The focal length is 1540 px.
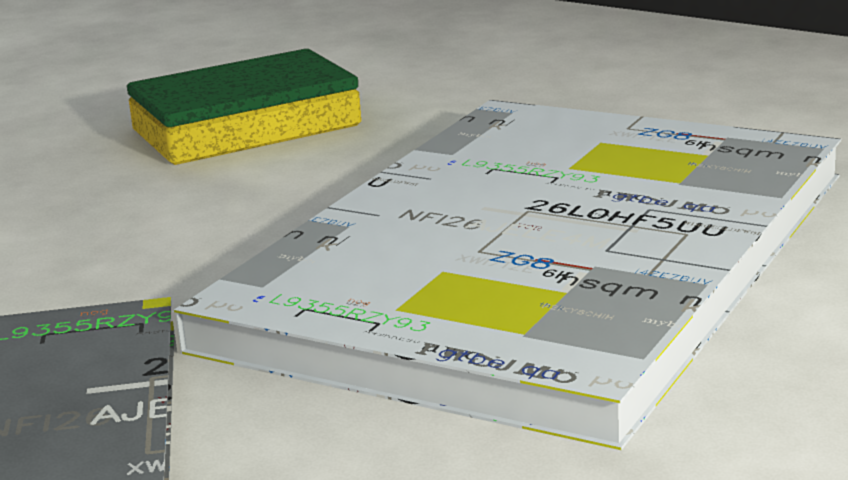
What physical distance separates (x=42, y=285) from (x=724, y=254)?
0.818 feet

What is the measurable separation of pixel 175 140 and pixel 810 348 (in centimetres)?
31.0

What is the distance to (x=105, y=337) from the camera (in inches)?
19.89

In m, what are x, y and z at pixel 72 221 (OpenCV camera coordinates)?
(-0.144, -0.008, 0.630)

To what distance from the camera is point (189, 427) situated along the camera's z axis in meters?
0.47

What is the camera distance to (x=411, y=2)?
0.93 m

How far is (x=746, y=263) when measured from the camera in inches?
20.89

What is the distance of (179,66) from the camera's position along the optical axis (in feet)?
2.72

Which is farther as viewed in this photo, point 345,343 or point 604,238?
point 604,238

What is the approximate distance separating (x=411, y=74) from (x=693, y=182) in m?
0.24

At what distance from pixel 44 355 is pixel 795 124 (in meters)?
0.36

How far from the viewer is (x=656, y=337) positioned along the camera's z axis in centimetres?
46.8

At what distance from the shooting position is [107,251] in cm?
59.9

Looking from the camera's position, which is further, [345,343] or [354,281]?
[354,281]

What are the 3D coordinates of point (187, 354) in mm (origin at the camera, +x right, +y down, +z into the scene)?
(-79, 38, 512)

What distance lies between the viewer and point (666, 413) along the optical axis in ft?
1.50

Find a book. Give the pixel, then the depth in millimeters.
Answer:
[523,267], 522 millimeters

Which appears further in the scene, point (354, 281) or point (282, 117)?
point (282, 117)
